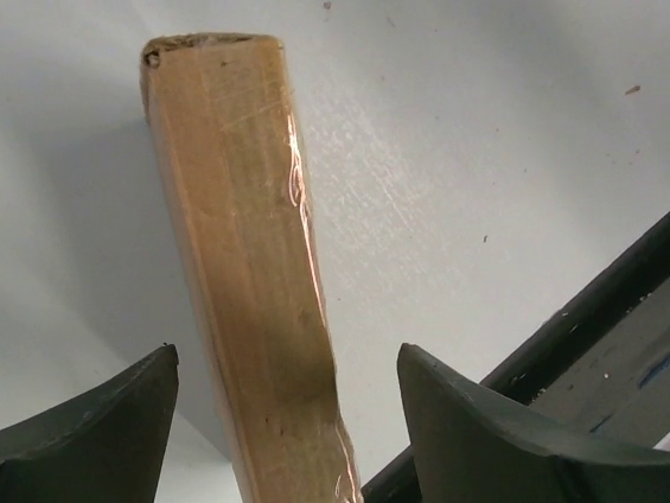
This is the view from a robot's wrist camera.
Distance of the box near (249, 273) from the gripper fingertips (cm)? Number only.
3.9
